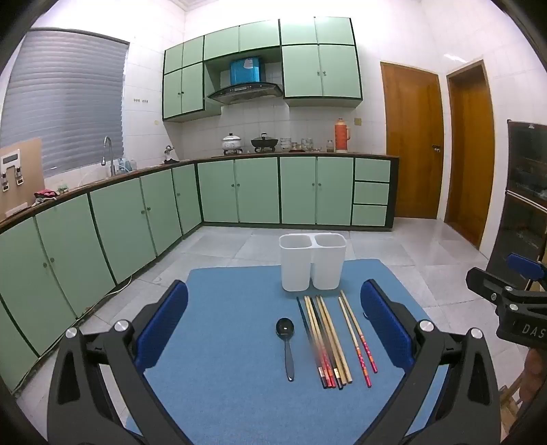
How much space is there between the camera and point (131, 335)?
6.2 cm

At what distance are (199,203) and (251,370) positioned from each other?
2.234 meters

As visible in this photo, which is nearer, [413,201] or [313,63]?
[313,63]

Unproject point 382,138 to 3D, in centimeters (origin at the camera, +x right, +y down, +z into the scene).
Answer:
(129.3, -103.2, 212.5)

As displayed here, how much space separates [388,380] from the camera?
0.766 feet

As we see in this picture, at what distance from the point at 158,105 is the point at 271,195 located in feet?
6.073

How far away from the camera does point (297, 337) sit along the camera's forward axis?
35.8cm

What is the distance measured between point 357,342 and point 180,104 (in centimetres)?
269.2

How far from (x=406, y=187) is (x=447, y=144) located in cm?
87.5

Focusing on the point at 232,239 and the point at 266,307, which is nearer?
the point at 266,307

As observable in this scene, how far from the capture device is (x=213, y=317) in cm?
41.3

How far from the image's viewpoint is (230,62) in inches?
75.58

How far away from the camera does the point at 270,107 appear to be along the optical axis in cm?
227.9

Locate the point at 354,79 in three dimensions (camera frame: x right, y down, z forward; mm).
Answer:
(786, -1426, 1593)

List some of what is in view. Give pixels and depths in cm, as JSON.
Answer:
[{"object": "blue mat", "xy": [239, 394], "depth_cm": 24.3}, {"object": "black spoon", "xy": [286, 339], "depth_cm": 34.7}, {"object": "white two-compartment holder", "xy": [311, 262], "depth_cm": 46.1}]

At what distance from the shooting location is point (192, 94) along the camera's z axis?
1958mm

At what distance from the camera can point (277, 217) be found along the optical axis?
220.1 cm

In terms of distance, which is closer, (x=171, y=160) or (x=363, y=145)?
(x=171, y=160)
